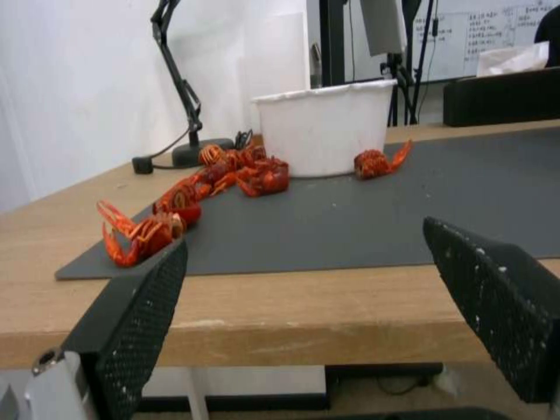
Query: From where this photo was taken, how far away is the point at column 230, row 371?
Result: 1058 millimetres.
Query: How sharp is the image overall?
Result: The image is somewhat soft and grainy, with fine details hard to make out.
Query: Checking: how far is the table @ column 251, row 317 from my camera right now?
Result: 174 millimetres.
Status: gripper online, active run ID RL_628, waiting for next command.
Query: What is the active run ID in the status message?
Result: RL_628
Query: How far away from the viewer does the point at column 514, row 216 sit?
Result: 242 millimetres.
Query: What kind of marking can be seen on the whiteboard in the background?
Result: It has several lines of dark handwriting on it.
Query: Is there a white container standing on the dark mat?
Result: Yes, there is.
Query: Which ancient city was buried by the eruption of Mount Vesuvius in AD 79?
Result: Pompeii
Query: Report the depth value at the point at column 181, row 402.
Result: 1103 millimetres.
